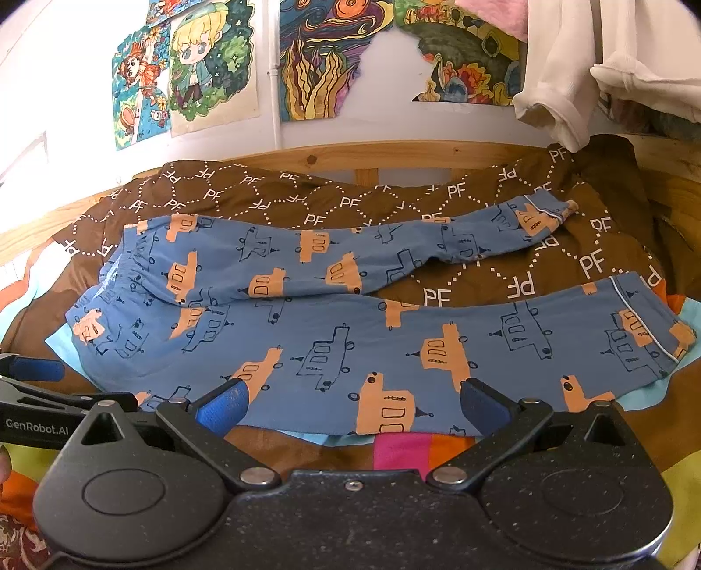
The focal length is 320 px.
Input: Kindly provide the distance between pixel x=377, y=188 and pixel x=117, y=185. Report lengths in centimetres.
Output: 80.6 centimetres
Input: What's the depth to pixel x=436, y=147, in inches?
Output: 21.8 inches
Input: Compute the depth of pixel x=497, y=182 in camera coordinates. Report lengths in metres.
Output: 0.472 metres
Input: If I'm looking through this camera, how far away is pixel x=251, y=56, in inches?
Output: 22.4 inches
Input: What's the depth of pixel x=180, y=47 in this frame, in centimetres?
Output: 56.6 centimetres
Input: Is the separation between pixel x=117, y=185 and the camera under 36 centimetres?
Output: no
